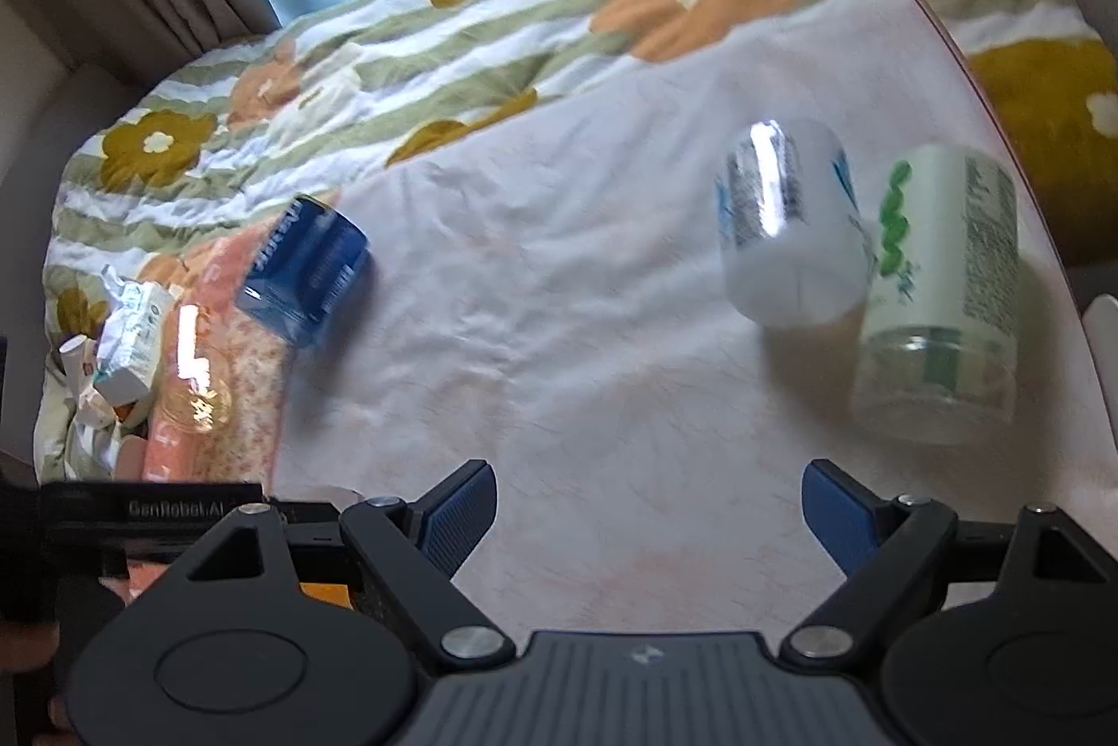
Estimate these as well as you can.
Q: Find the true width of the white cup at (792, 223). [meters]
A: 0.057 m
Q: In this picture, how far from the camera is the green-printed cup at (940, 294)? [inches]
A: 7.1 in
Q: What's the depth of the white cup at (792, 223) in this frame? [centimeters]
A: 21.4 cm
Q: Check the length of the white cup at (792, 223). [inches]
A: 3.6 in
